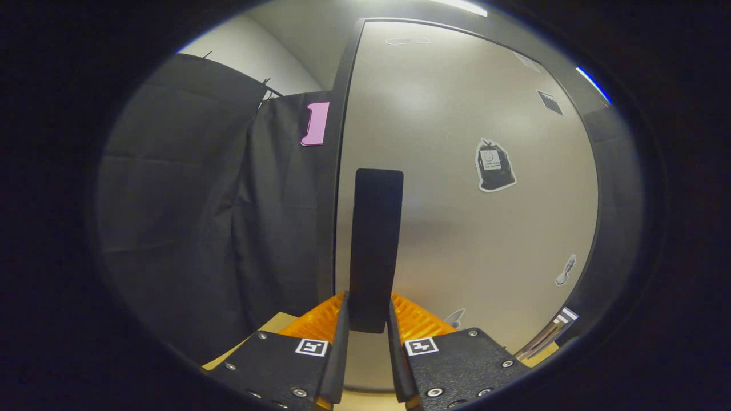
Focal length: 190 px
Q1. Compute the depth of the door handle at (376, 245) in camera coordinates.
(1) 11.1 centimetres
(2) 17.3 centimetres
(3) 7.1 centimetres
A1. 1

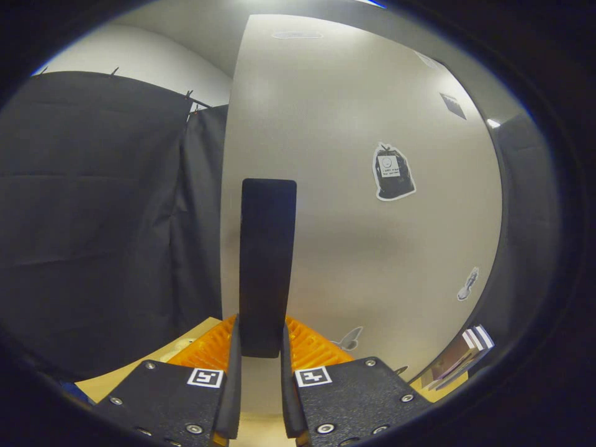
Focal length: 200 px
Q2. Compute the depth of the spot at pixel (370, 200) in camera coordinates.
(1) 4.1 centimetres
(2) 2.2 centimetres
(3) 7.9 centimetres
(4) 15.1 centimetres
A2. 4

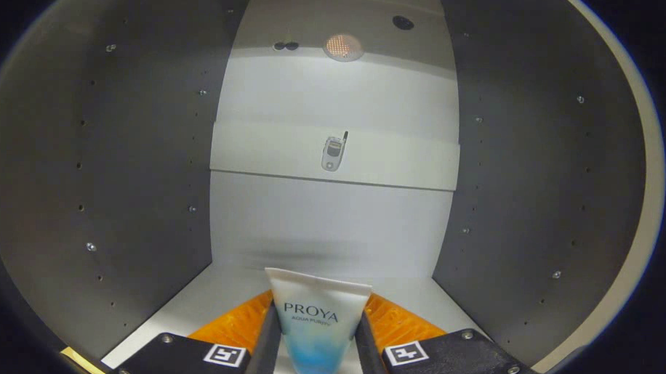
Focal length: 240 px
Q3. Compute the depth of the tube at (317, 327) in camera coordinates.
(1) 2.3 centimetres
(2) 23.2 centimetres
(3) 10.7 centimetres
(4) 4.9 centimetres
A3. 3

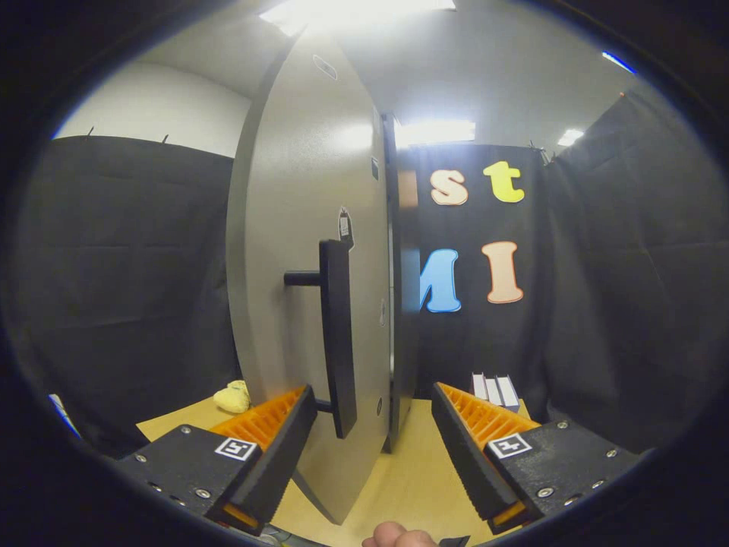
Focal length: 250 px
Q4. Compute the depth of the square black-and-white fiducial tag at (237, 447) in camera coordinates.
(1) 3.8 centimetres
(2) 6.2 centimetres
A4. 2

